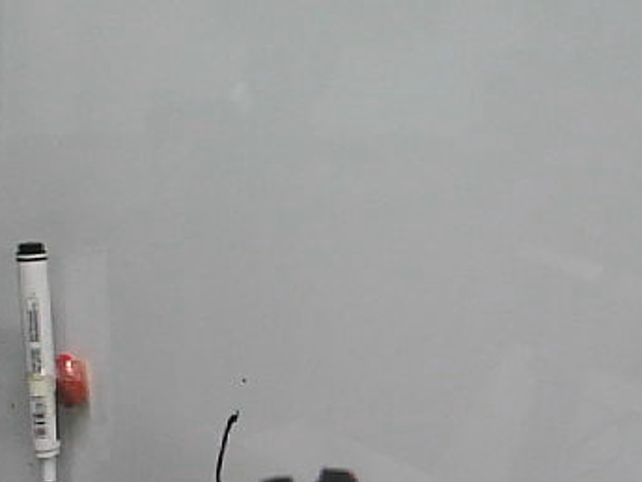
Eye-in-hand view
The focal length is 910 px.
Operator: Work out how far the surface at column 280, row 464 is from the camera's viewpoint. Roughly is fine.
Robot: 413 mm.
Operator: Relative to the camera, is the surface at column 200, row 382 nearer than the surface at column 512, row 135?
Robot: Nope.
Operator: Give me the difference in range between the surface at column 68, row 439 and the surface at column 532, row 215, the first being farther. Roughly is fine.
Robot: That's about 180 mm.
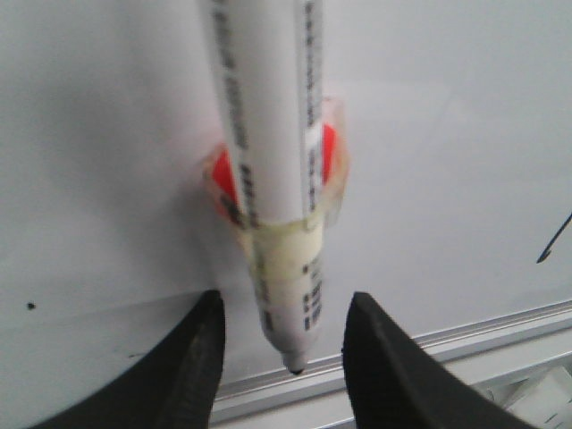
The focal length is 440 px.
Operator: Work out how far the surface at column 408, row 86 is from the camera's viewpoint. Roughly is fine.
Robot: 96 mm.
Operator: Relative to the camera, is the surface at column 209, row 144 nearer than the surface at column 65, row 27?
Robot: Nope.
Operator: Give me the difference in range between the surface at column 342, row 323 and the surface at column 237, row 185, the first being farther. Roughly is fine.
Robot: That's about 84 mm.
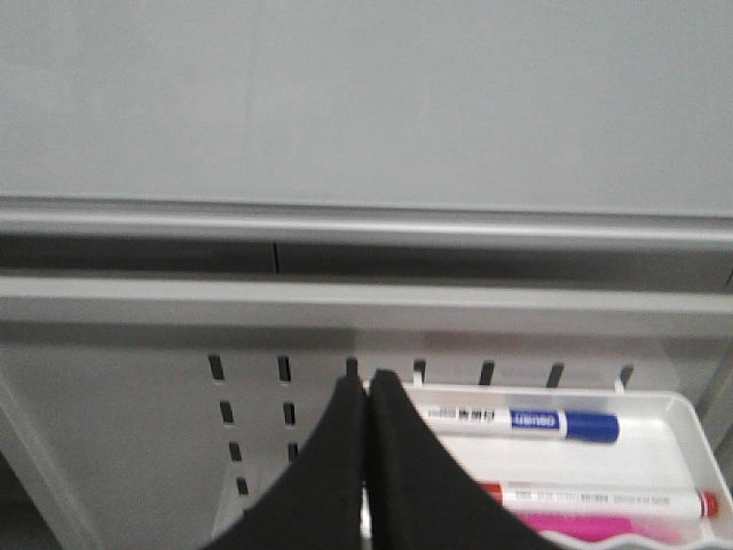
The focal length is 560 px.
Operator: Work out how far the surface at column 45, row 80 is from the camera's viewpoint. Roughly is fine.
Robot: 220 mm.
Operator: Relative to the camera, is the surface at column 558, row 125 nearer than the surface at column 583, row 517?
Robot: Yep.
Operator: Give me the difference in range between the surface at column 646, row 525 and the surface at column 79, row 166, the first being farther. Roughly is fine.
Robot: That's about 58 mm.
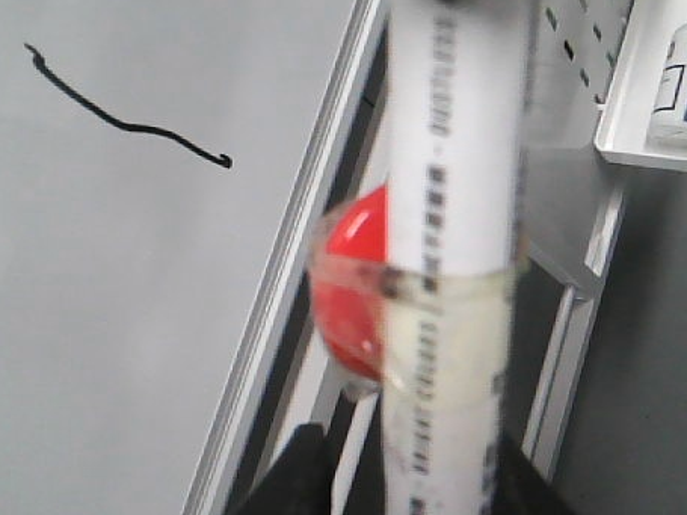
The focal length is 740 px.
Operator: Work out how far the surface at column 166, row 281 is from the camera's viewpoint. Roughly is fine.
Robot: 270 mm.
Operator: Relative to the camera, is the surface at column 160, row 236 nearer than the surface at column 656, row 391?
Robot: Yep.
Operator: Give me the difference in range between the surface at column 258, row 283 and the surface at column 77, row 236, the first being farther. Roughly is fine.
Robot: That's about 68 mm.
